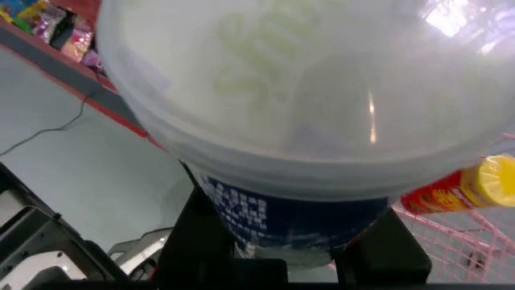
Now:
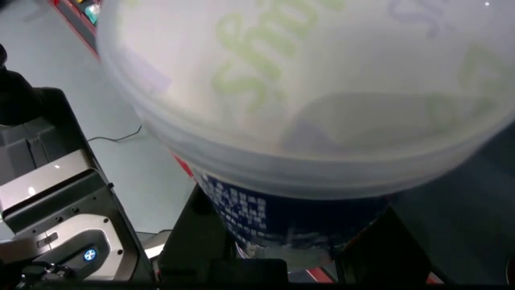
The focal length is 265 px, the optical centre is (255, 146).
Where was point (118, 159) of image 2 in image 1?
[70, 146]
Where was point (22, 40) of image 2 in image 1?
out of view
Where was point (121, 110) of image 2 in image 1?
[58, 101]
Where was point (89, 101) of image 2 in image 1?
[21, 101]
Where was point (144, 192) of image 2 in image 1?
[105, 167]
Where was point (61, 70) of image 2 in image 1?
out of view
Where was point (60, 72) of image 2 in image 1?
out of view
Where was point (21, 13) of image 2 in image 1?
out of view
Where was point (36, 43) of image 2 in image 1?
out of view
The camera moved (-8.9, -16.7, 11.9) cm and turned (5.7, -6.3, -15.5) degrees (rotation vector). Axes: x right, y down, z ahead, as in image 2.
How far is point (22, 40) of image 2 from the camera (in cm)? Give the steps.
Same point in image 1: out of view, so can't triangulate
Depth by eye: about 192.7 cm
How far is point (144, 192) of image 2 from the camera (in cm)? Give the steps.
Same point in image 1: (105, 167)
Lens distortion: small
With the camera's turn undone = (105, 167) rotated by (-5.7, 6.3, 15.5) degrees = (137, 156)
Parallax in y = 156 - 192 = -36 px
Pixels from centre = 156 - 146 = 10 px
Depth = (focal length * move down - pixels from centre * move ahead) / parallax = (265 * (-16.7) - 10 * 11.9) / (-36) = (-4425.5 - 119) / (-36) = -4544.5 / (-36) = 126.2 cm
